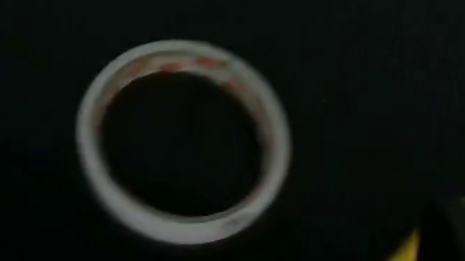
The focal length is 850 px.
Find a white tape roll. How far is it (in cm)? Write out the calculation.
Pixel: (204, 61)
Edge pixels: (78, 143), (290, 143)
Apparent size = 290 - 78 = 212 px
Physical size ~ 9.8 cm
Distance = focal length * physical size / apparent size = 850 * 9.8 / 212 = 39.3 cm
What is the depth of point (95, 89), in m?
0.401
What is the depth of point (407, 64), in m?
0.437
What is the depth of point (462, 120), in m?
0.424
